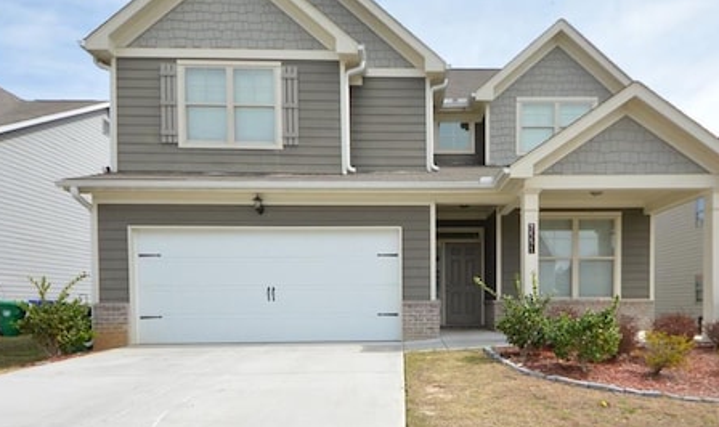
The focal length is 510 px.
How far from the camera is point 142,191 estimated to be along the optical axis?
32.6ft

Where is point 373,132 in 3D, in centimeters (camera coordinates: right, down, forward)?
(32, -174, 1091)

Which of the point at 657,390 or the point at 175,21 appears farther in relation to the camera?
the point at 175,21

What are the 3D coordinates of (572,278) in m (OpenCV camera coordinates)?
(4.80, 1.46, 11.08)

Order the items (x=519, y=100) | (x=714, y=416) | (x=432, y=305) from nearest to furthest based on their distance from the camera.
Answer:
1. (x=714, y=416)
2. (x=432, y=305)
3. (x=519, y=100)

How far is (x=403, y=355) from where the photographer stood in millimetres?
8265

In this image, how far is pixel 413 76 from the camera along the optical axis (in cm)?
1086

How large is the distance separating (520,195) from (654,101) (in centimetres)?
273

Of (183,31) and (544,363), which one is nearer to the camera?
(544,363)

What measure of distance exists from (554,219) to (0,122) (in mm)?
15674

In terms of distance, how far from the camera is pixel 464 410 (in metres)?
5.32

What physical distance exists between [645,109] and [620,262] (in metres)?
4.03

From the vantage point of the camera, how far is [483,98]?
37.7ft

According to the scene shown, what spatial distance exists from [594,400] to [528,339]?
1861mm

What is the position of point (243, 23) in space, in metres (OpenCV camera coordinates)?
(-2.30, -3.83, 10.48)

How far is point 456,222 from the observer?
40.5ft

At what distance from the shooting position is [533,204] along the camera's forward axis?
8.77 metres

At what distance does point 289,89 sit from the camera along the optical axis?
33.9 ft

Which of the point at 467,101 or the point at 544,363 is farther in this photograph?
the point at 467,101

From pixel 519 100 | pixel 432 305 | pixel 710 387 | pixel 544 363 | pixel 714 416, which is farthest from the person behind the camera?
pixel 519 100

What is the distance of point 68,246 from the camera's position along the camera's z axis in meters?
18.3

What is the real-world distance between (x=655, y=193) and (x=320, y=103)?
22.5 ft

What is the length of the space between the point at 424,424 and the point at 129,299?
7.11 metres
